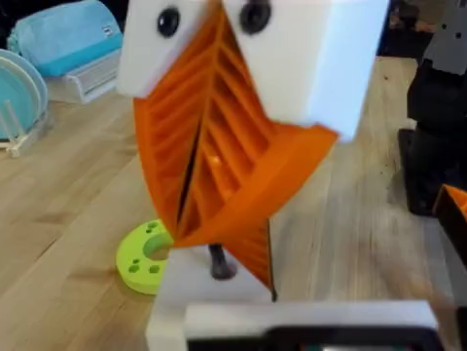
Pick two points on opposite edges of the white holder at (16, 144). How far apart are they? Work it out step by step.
Physical span: about 7.4 cm
Opposite edges: (6, 100), (8, 152)
Apparent span = sqrt((8 - 6)^2 + (152 - 100)^2) = 52 px
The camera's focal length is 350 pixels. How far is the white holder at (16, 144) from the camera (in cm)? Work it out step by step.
Depth = focal length * physical span / apparent span = 350 * 7.4 / 52 = 49.8 cm
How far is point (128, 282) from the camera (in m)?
0.324
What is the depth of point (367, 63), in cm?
11.3
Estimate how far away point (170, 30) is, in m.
0.134
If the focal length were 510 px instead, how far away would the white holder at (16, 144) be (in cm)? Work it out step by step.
Depth = focal length * physical span / apparent span = 510 * 7.4 / 52 = 72.6 cm
